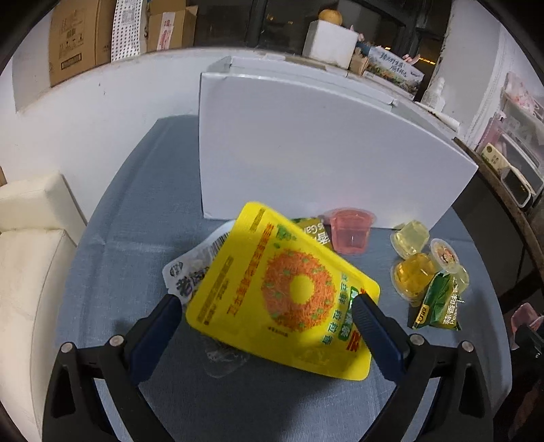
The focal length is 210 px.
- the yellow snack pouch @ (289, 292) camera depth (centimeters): 11.2
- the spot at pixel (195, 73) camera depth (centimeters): 29.6
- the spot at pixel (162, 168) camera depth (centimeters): 21.2
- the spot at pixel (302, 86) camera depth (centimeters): 9.4
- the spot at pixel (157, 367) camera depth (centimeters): 9.7
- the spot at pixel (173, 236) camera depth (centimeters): 15.9
